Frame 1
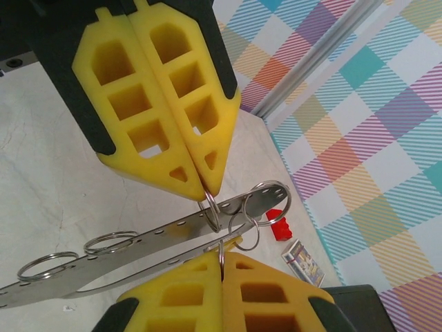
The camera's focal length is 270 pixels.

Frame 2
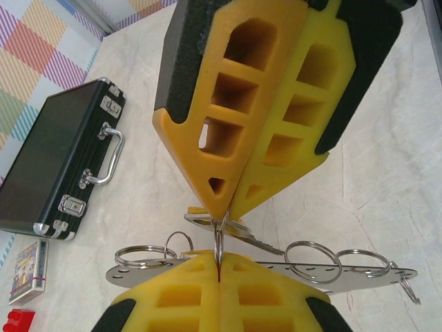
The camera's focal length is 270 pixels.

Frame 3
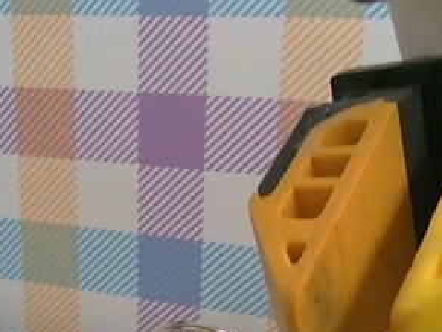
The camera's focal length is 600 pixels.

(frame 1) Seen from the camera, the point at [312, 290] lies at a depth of 6.6 cm.
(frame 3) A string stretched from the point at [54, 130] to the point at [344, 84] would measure 67.2 cm.
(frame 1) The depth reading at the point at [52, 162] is 35.5 cm.
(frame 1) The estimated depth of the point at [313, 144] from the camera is 76.5 cm.
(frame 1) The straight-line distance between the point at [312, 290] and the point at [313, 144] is 74.8 cm.
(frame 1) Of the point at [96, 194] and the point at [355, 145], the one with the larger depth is the point at [355, 145].
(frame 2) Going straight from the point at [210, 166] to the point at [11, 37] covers 77.1 cm.
